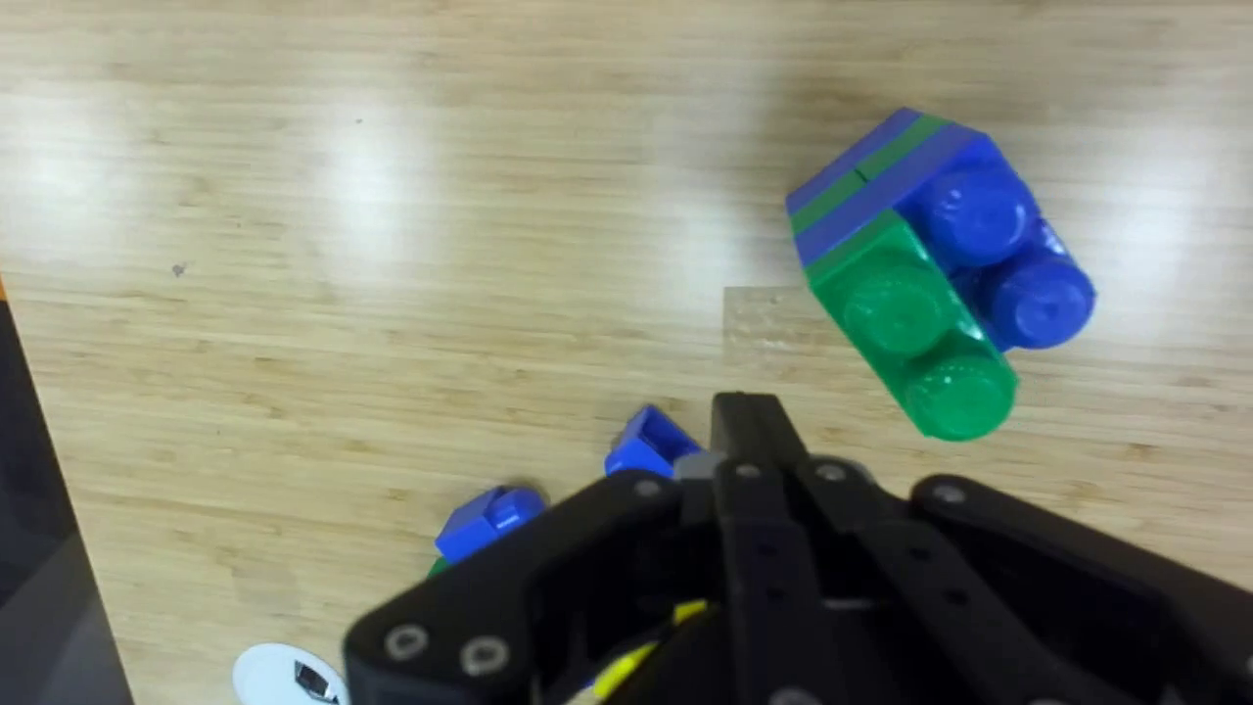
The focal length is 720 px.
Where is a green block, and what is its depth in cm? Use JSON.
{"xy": [881, 287], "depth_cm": 20.0}
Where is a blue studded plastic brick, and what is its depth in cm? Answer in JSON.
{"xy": [502, 507], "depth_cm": 39.5}
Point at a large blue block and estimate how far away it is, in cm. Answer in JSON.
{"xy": [894, 125], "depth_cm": 29.3}
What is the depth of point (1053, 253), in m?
0.209
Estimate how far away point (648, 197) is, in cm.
34.2
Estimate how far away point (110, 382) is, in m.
0.436
